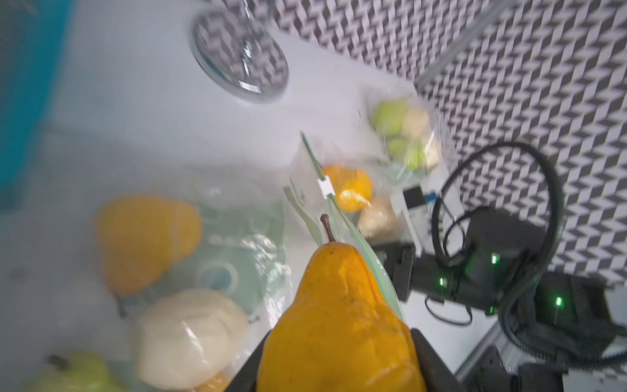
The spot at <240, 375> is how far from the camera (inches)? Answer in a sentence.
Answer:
The distance between the camera and the spot at <240, 375> comes out to 2.6 inches.
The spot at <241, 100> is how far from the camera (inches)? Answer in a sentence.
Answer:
The distance between the camera and the spot at <241, 100> comes out to 14.0 inches.
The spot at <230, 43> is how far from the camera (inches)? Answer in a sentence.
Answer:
The distance between the camera and the spot at <230, 43> comes out to 14.2 inches.
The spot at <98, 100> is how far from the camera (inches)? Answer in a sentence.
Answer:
The distance between the camera and the spot at <98, 100> comes out to 9.8 inches.
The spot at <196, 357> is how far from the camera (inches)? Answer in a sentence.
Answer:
The distance between the camera and the spot at <196, 357> comes out to 6.9 inches.
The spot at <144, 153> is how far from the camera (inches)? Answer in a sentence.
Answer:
The distance between the camera and the spot at <144, 153> comes out to 10.2 inches.
